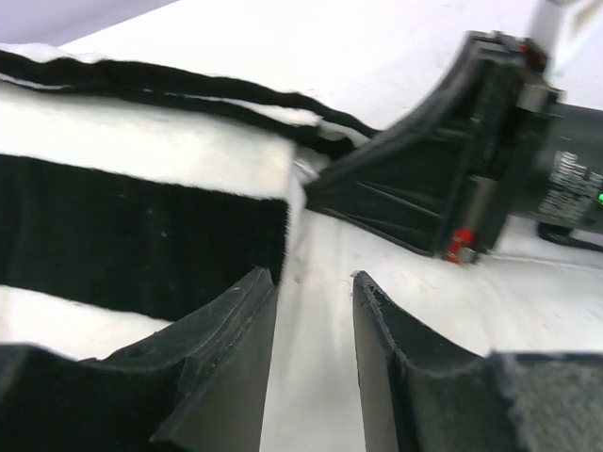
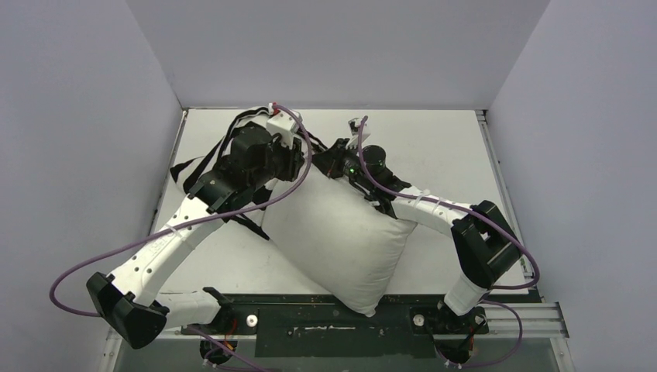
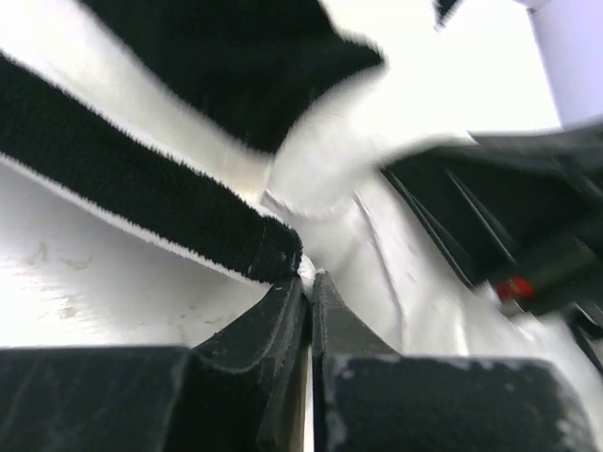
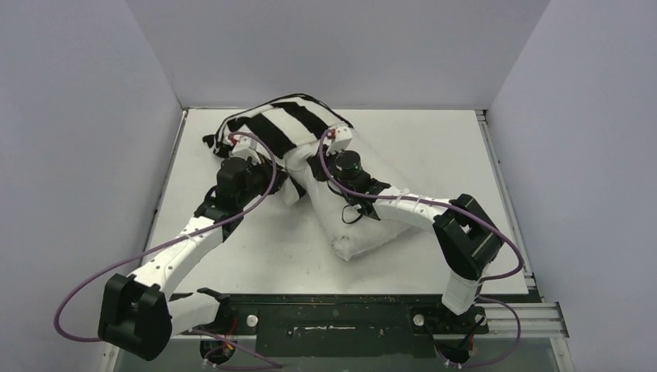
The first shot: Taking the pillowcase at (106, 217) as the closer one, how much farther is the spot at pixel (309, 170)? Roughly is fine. 5 centimetres
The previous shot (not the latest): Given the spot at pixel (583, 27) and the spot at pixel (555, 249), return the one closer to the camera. The spot at pixel (555, 249)
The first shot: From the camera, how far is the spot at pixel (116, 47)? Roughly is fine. 53 centimetres
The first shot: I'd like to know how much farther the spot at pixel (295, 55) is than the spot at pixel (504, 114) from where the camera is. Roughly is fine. 36 centimetres
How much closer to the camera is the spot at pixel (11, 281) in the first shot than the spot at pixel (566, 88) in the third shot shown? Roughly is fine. 53 centimetres
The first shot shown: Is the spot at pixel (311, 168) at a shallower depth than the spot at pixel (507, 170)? No
